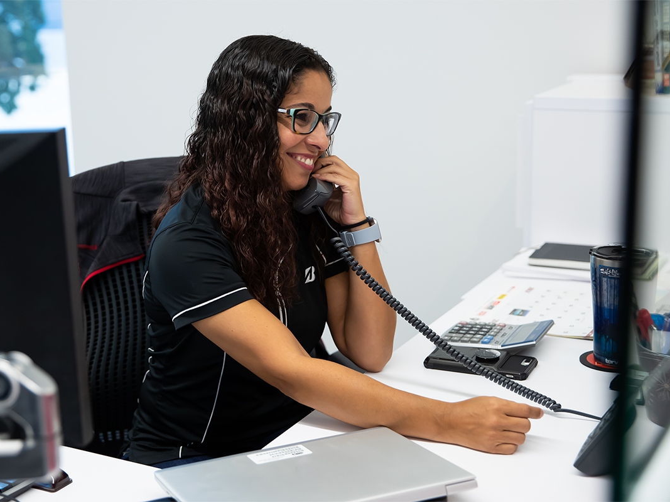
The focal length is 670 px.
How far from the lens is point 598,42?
219 cm

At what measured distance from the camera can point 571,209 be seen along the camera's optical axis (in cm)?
204

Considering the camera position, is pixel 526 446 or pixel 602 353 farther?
pixel 602 353

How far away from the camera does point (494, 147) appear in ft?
7.72

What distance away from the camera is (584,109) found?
75.6 inches

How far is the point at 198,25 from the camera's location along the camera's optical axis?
8.38 ft

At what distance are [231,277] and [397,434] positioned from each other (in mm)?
386

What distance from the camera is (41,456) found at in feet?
1.37

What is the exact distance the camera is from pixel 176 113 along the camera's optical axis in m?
2.67

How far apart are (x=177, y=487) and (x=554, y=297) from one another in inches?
43.9

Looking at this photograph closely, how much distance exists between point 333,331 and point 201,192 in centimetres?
45

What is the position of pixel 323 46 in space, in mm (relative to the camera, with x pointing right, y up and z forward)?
(-42, 752, 2439)

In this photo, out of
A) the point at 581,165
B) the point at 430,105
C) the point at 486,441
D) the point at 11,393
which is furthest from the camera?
the point at 430,105

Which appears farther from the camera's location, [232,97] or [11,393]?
[232,97]

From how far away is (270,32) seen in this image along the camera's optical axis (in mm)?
2517

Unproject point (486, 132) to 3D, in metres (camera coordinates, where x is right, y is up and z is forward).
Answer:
(0.53, 0.42, 2.35)

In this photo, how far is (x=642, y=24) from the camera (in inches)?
12.3

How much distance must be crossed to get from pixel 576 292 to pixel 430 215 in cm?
91

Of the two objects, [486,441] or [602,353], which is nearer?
[486,441]

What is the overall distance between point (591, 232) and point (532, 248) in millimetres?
188

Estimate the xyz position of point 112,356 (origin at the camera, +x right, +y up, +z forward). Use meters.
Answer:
(-0.49, -0.23, 1.44)

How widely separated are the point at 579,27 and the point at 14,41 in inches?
103

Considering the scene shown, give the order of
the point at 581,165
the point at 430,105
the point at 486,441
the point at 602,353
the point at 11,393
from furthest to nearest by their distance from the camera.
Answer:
the point at 430,105, the point at 581,165, the point at 602,353, the point at 486,441, the point at 11,393
